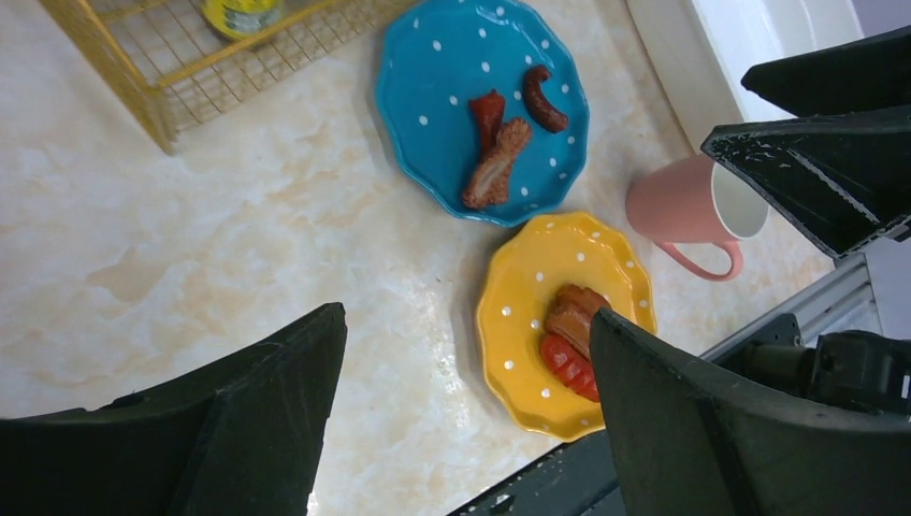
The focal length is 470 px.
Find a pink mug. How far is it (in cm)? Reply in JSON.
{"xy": [688, 205], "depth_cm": 39.2}
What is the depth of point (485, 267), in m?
0.390
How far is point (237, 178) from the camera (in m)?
0.308
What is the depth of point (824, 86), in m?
0.251
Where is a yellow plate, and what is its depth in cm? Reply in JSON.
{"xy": [517, 324], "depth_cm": 39.1}
